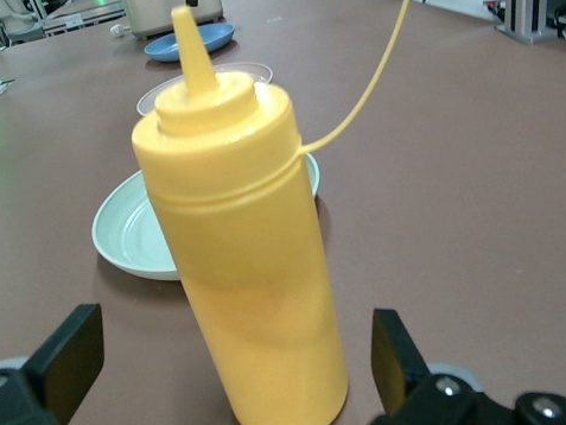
distance from fingertips to the bottle at [217, 146]? No need to be exact. -> 0.07 m
